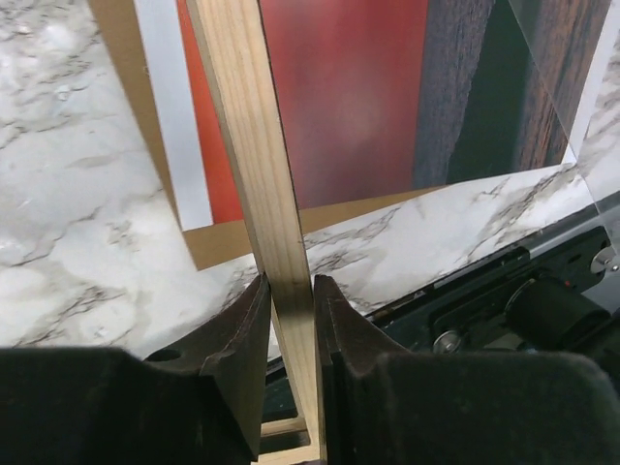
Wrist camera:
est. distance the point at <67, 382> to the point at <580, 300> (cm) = 37.3
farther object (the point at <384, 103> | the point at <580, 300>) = point at <580, 300>
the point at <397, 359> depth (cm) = 3.9
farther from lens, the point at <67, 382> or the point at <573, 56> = point at <573, 56>
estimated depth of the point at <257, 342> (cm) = 11.0
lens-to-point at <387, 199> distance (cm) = 25.5
